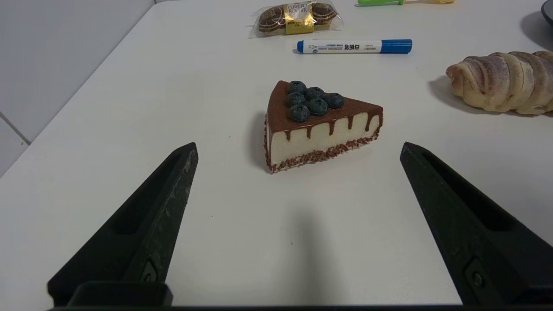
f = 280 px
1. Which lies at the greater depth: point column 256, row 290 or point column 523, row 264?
point column 256, row 290
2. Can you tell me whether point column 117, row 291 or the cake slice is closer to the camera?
point column 117, row 291
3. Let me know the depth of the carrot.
I don't see the carrot anywhere in the frame.
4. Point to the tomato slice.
I can't find the tomato slice in this picture.
